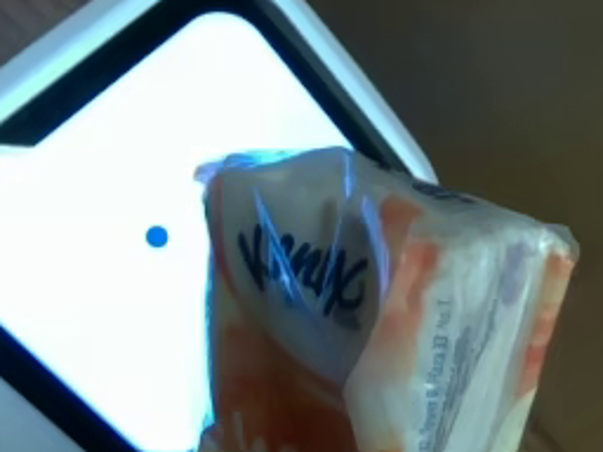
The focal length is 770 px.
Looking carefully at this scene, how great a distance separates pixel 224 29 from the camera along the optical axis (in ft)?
0.500

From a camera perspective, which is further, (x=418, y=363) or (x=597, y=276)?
(x=597, y=276)

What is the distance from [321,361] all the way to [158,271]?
0.059 metres

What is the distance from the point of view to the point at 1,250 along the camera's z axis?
0.138 metres

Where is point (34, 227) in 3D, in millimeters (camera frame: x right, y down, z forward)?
(-45, 0, 139)

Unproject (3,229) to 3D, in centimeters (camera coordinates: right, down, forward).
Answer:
(-5.0, 0.1, 13.8)

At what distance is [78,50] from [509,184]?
5.73 inches

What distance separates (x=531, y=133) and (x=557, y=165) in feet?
0.043

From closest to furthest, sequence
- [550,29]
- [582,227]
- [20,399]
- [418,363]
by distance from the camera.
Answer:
[418,363] < [20,399] < [550,29] < [582,227]

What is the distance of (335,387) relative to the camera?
3.62 inches

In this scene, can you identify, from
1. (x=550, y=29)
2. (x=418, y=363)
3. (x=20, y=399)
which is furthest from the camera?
(x=550, y=29)

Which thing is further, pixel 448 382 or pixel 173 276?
pixel 173 276

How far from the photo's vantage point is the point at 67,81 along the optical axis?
143 mm

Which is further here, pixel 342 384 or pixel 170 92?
pixel 170 92

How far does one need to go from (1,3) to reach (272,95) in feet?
0.350

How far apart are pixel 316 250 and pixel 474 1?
0.465ft

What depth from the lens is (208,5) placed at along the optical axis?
15.2 cm

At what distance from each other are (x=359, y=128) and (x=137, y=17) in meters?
0.047

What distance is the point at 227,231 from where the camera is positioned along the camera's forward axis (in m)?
0.106

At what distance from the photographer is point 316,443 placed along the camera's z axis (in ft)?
0.325

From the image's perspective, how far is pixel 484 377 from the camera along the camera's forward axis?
0.307 feet

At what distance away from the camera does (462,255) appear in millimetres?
87

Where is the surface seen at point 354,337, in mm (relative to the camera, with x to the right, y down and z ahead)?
(6, 13, 89)
